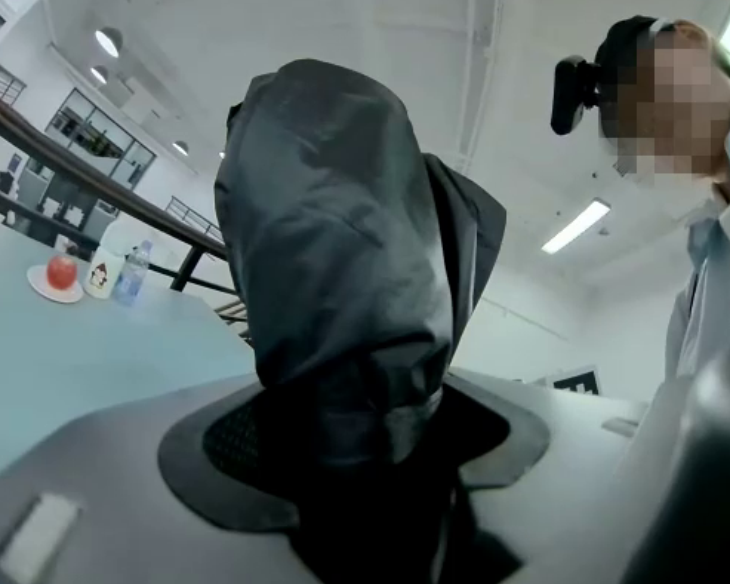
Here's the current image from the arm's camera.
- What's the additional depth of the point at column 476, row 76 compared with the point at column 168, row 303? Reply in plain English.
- Relative to the camera, the point at column 476, row 76 is deeper than the point at column 168, row 303 by 0.74 meters.
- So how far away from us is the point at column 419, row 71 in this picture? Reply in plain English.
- By my estimate, the point at column 419, row 71 is 1.78 meters from the camera.
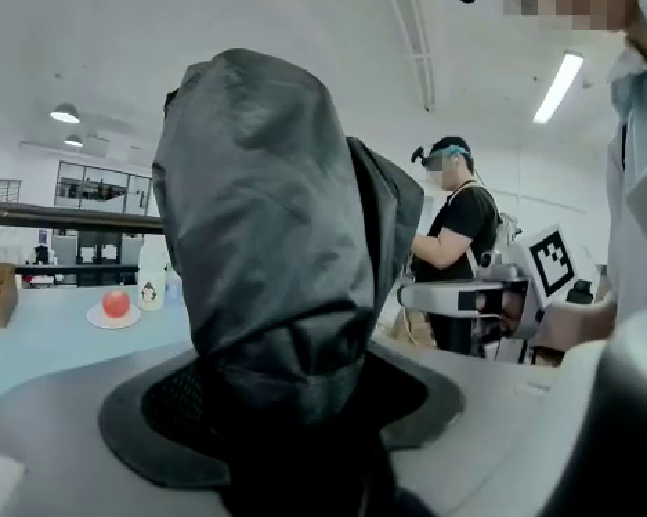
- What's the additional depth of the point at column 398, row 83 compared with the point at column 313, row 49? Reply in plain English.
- Relative to the camera, the point at column 398, row 83 is deeper than the point at column 313, row 49 by 0.54 meters.
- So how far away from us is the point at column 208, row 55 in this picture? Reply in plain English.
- By my estimate, the point at column 208, row 55 is 2.07 meters from the camera.
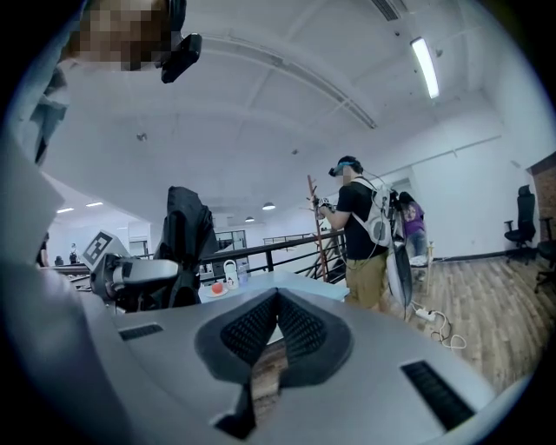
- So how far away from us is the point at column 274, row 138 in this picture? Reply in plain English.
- By my estimate, the point at column 274, row 138 is 3.16 meters from the camera.
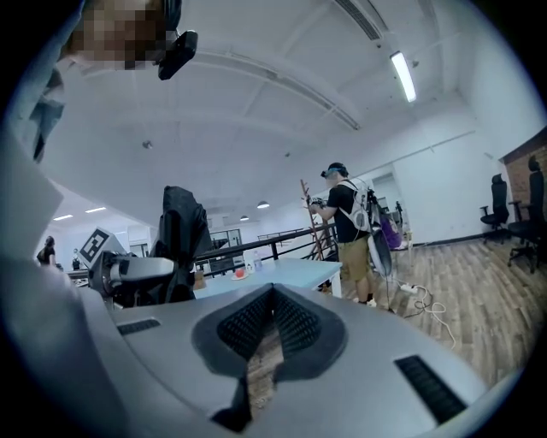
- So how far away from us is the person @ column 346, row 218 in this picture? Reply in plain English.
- By my estimate, the person @ column 346, row 218 is 1.06 meters from the camera.
